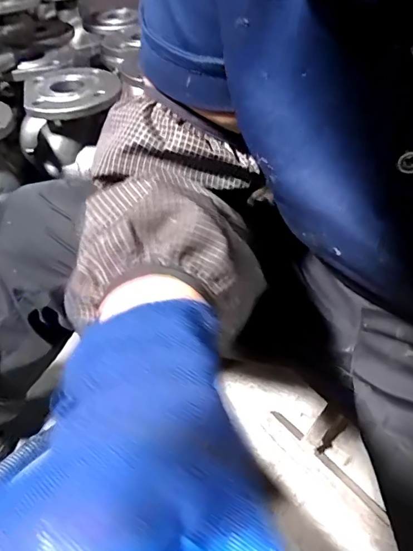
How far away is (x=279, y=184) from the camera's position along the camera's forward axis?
241mm

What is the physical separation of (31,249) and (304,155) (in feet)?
1.004

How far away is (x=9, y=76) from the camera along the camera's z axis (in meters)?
0.701

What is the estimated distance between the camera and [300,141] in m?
0.226

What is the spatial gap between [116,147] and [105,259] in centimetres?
8.6

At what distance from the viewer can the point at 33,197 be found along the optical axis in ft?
1.446

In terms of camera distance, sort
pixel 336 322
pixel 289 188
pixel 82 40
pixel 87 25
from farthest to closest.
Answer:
pixel 82 40
pixel 87 25
pixel 336 322
pixel 289 188

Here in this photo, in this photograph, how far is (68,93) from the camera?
25.05 inches

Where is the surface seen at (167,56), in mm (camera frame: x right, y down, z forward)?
(-22, -122, 238)

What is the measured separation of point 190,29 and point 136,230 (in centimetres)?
11.1

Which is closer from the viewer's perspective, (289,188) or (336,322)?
(289,188)

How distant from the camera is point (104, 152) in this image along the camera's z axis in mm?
267

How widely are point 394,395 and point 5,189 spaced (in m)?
0.577

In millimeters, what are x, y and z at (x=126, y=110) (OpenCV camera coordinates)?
(-51, -104, 269)

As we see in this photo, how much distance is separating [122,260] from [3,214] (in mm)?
285

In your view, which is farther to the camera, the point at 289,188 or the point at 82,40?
the point at 82,40

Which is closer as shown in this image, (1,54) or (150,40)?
(150,40)

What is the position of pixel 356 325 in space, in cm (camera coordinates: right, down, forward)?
(11.8, 4.0, 33.5)

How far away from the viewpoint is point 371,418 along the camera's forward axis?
347mm

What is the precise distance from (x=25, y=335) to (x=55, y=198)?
17.3 centimetres

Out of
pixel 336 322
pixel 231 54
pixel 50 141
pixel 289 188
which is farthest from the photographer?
pixel 50 141

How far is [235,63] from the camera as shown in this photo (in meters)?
0.216

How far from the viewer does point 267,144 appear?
0.764ft
